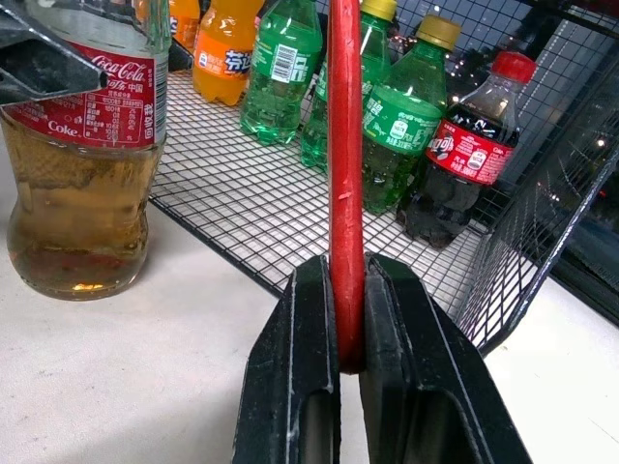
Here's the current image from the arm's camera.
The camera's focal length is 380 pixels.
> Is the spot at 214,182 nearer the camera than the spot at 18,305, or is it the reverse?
spot at 18,305
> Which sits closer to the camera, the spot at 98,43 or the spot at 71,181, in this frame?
spot at 98,43
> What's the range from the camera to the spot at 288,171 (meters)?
0.355
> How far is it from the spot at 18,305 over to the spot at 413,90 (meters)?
0.276
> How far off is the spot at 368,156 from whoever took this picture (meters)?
0.314
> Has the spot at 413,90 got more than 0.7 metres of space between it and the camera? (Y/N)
N
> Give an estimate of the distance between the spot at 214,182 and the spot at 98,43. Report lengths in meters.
0.171
